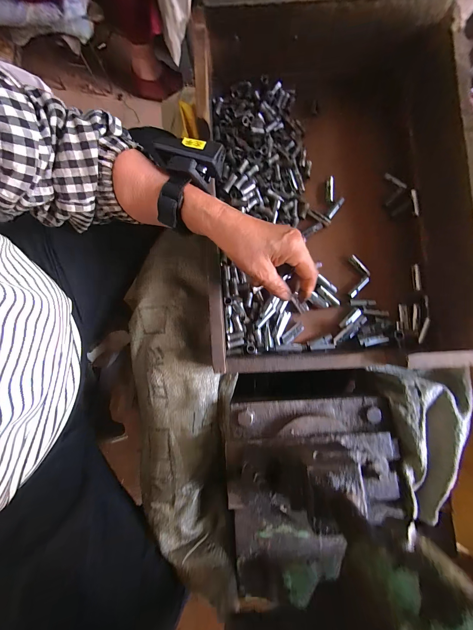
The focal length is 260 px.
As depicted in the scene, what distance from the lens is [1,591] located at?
29.7 cm

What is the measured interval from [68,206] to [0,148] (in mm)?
70

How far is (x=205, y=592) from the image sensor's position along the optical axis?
314 millimetres

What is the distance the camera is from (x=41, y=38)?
73.0cm

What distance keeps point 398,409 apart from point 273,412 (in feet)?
0.519

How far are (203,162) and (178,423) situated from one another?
0.326m

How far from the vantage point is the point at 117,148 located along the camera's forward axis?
0.272 m

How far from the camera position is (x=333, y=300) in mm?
374

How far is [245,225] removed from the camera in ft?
0.846

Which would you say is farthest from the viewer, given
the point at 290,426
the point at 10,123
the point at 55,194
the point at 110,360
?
the point at 110,360

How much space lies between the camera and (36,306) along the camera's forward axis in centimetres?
25.6

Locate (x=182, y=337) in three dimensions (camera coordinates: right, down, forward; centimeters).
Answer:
(-8.2, 3.5, 38.5)

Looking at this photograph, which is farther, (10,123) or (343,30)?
(343,30)

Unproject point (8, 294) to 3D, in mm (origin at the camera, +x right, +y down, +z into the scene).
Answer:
(-203, -19, 228)

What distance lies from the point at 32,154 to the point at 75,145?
0.043m

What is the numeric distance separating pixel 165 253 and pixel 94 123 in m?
0.169

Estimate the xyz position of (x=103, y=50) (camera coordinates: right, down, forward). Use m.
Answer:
(-0.508, -1.014, 0.979)

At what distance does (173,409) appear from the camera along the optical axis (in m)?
0.360

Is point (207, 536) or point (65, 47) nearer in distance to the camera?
point (207, 536)

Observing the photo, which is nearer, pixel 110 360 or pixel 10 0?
pixel 110 360

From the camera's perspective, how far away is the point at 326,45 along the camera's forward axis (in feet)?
1.138

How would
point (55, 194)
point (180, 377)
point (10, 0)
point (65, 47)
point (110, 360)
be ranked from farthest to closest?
point (65, 47), point (10, 0), point (110, 360), point (180, 377), point (55, 194)

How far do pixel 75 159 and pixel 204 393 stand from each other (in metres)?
0.311
